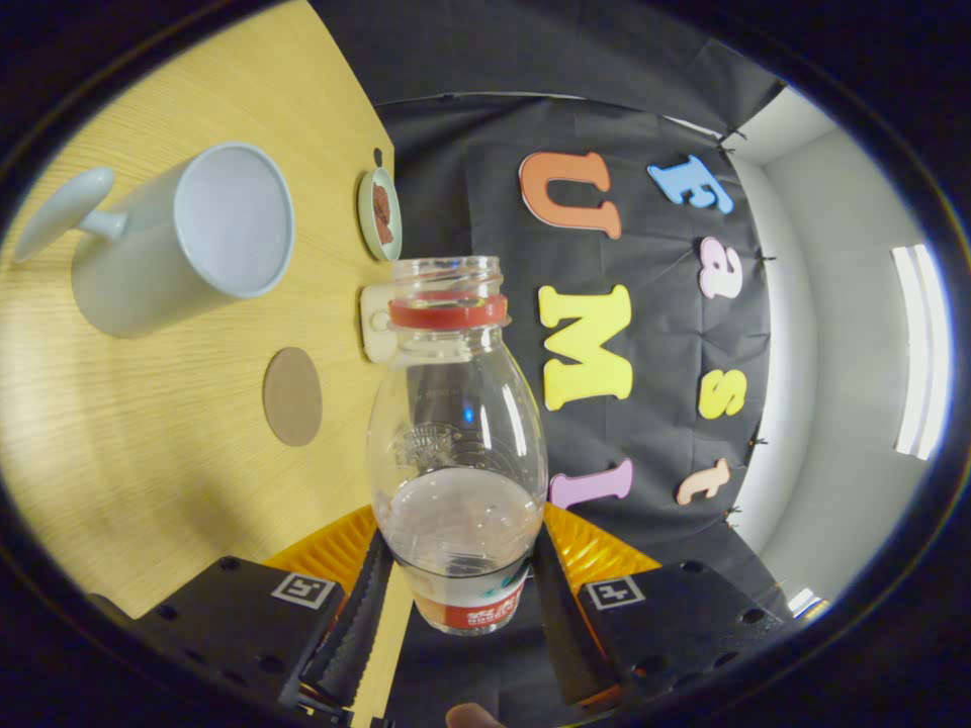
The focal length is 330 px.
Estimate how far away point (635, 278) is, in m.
0.86
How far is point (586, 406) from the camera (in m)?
0.89
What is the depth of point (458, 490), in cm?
8.6
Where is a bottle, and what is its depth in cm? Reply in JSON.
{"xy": [454, 436], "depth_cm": 8.5}
